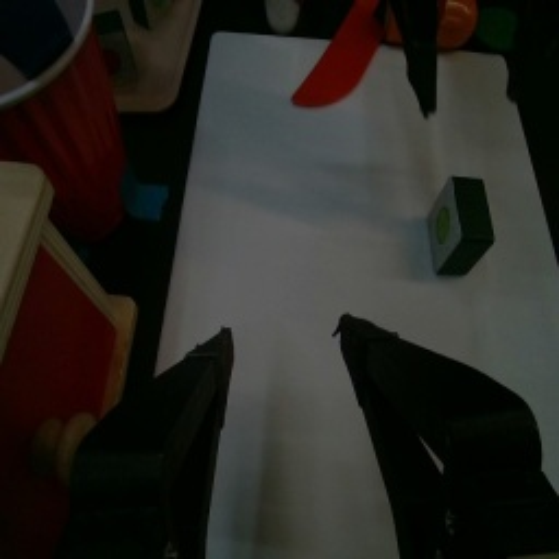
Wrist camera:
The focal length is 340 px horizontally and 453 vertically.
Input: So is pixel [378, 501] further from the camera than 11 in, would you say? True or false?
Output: False
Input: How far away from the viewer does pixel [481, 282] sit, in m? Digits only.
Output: 0.211
